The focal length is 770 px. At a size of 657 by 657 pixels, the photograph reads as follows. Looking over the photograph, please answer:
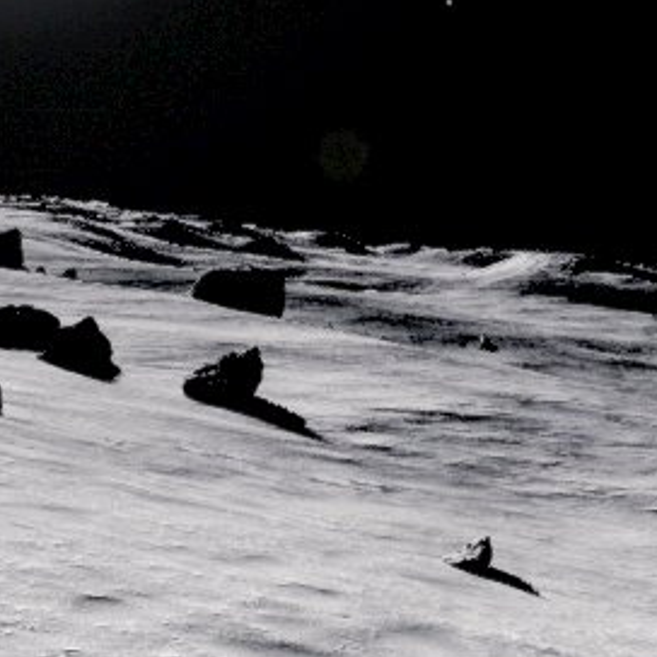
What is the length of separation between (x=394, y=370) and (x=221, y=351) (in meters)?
10.9

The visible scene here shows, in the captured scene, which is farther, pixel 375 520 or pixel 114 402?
pixel 114 402

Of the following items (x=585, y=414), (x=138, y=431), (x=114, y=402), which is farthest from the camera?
(x=585, y=414)

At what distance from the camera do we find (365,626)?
22.6ft

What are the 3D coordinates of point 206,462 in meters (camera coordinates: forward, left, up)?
(16.45, 2.31, -2.70)

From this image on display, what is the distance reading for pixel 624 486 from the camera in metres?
23.6

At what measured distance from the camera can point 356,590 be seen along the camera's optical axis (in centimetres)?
815

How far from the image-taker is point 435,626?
24.3 ft

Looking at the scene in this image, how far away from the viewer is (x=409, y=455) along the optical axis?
2404 cm

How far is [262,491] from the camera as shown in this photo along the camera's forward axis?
14.6m

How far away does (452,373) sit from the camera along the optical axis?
1986 inches

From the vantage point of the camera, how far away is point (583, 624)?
29.5 ft

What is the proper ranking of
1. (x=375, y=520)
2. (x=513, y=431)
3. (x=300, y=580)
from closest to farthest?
1. (x=300, y=580)
2. (x=375, y=520)
3. (x=513, y=431)

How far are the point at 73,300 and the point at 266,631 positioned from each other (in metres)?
80.0

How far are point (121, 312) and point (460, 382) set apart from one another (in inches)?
1561

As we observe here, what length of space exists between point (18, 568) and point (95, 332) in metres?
30.0

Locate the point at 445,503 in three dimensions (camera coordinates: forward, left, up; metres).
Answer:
(17.30, -2.72, -3.89)

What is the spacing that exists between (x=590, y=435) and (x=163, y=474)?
23.5 meters

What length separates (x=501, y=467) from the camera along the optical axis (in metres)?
24.1

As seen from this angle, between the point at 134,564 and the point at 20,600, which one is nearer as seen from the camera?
the point at 20,600

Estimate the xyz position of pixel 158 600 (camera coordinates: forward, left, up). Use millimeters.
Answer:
(6345, 1229, -2061)

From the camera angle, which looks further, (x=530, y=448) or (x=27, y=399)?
(x=530, y=448)

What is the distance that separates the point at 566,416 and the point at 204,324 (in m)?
39.1
